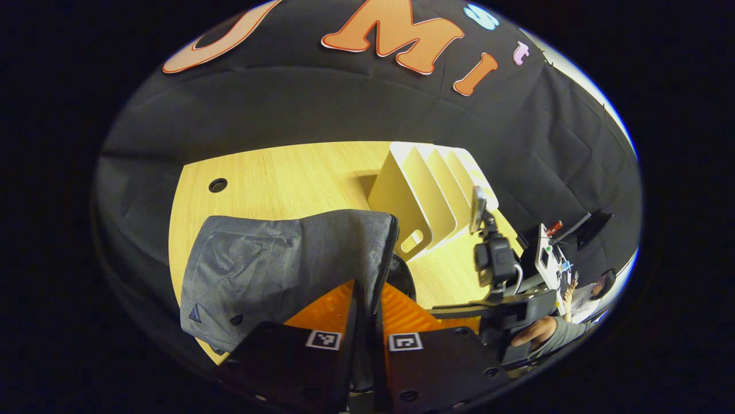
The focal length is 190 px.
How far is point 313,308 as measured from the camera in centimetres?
9.3

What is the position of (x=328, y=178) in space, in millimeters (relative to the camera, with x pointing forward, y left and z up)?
(505, 110, 104)

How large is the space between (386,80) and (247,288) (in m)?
0.674

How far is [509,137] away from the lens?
73.4 cm

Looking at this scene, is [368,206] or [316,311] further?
[368,206]

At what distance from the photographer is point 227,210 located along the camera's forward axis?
0.344m

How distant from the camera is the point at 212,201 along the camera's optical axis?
1.116 feet

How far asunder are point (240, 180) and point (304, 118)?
27.4 centimetres

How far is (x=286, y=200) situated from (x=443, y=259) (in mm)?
445

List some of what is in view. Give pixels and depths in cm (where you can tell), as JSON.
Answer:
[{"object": "schoolbag", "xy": [275, 264]}, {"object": "bookshelf", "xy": [428, 192], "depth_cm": 40.1}]

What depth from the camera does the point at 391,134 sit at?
2.306 ft

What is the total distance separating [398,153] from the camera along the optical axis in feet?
1.333

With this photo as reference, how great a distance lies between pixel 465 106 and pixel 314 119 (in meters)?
0.660

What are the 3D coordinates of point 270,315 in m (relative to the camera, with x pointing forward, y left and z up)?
(0.220, 0.155, -0.192)

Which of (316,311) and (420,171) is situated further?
(420,171)

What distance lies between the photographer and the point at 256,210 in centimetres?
37.3

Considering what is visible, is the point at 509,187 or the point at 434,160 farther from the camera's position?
the point at 509,187

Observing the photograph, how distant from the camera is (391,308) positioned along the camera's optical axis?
97mm
